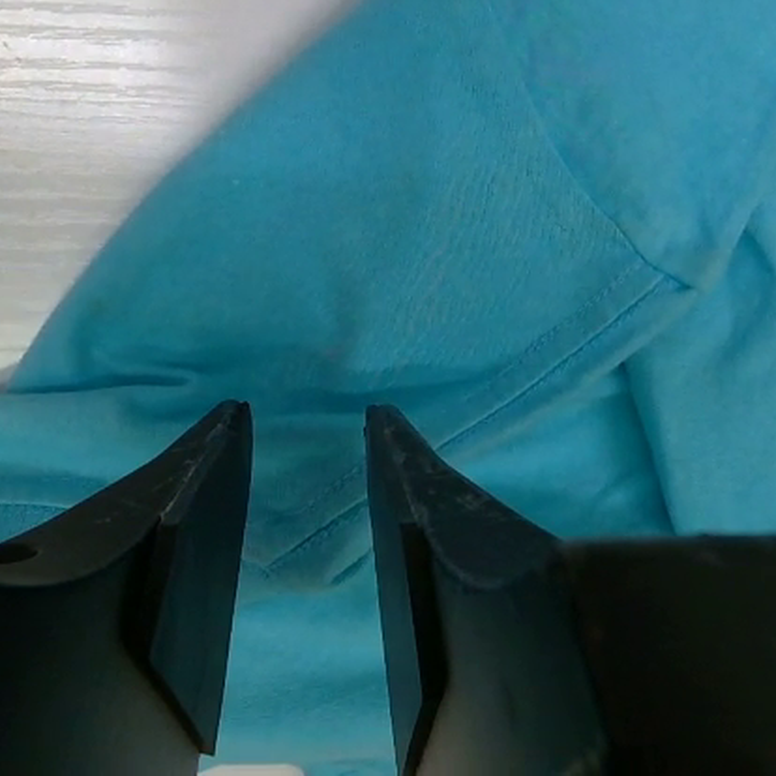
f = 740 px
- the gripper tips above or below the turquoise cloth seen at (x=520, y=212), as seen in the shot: below
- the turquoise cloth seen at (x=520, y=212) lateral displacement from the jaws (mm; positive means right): 49
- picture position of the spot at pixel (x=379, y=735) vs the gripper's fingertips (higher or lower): lower
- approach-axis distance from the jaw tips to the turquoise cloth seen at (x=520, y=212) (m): 0.05
